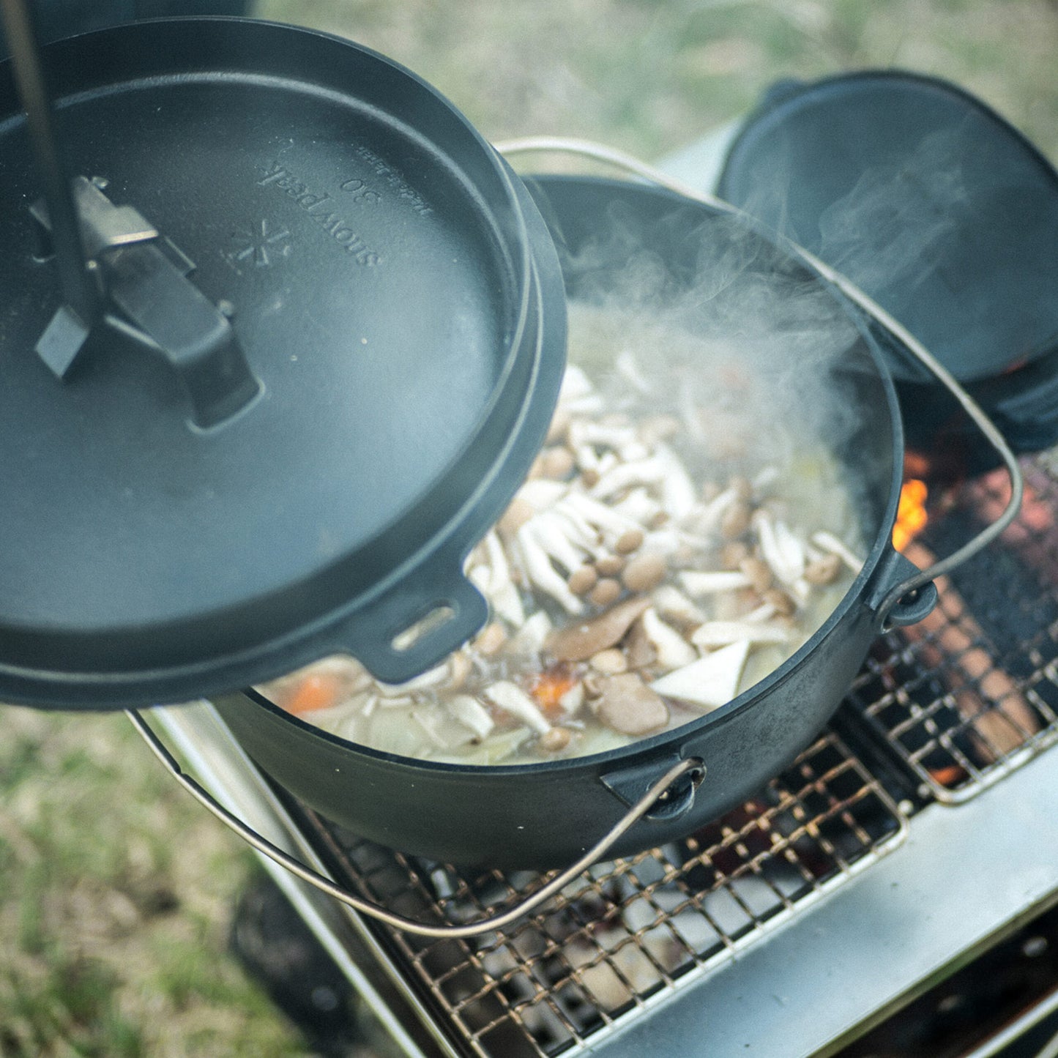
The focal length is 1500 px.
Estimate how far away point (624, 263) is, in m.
0.83
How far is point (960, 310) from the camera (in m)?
0.83
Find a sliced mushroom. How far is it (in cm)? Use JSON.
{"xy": [706, 678], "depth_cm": 68.0}
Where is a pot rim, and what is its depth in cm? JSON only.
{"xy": [753, 689], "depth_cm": 56.4}
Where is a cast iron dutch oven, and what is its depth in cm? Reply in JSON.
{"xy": [716, 737], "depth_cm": 56.7}
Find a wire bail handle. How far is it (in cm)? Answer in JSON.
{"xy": [380, 912], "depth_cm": 57.9}
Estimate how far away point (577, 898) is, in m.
0.70
